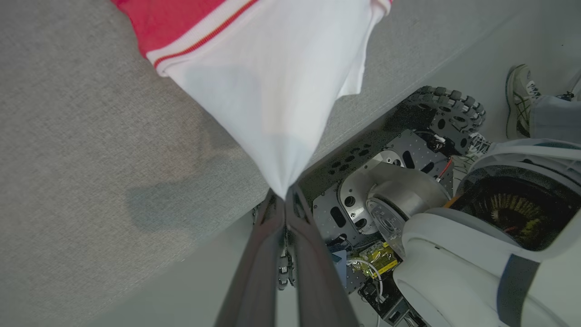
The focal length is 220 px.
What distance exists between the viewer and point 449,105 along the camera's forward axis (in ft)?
1.634

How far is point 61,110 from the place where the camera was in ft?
0.457

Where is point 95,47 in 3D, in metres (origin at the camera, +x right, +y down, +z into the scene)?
(-0.129, -0.083, 0.138)

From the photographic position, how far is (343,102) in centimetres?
22.3

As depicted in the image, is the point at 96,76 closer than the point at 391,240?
Yes

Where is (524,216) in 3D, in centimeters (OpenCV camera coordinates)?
(27.6, 5.2, 25.1)

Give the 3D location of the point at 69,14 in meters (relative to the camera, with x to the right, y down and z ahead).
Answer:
(-0.140, -0.100, 0.128)

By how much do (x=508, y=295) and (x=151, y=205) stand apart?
0.982ft

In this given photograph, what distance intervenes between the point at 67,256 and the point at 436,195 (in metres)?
0.469

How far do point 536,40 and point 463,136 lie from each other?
2.665 ft

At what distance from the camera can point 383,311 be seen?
53.8cm

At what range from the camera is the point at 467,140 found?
0.547 meters

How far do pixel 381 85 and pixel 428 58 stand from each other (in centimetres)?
7.5

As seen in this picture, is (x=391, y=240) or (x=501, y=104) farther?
(x=501, y=104)

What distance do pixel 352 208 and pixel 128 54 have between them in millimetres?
456

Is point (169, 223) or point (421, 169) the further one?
point (421, 169)

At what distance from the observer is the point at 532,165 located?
0.798 feet

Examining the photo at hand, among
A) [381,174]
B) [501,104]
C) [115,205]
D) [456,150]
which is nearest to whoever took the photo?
[115,205]

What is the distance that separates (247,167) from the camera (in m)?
0.199

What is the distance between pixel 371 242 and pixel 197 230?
453 millimetres

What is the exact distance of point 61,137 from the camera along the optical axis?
5.63 inches

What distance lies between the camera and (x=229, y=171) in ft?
0.635

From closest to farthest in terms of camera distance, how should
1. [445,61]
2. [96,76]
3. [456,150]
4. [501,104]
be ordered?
[96,76], [445,61], [456,150], [501,104]
